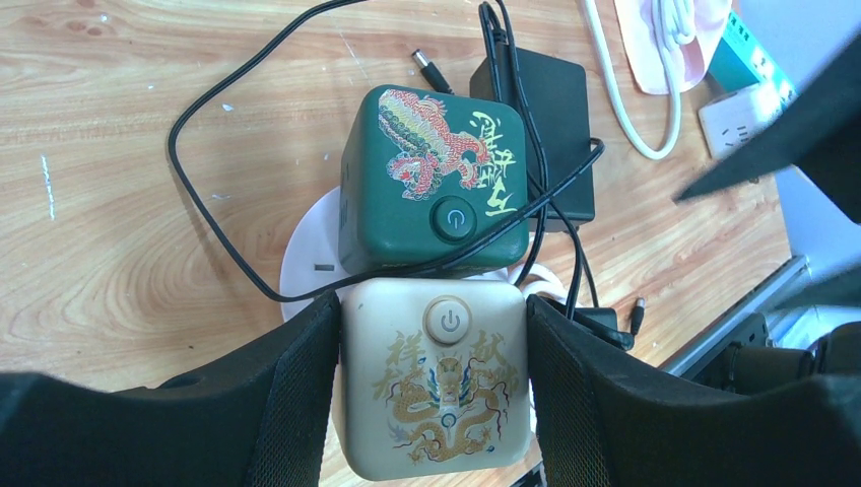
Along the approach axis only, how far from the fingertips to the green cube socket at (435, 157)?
22 millimetres
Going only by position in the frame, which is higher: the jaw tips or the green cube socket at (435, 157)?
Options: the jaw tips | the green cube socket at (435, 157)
the green cube socket at (435, 157)
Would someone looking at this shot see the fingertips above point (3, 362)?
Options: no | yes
yes
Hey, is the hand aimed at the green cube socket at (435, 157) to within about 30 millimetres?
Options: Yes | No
No
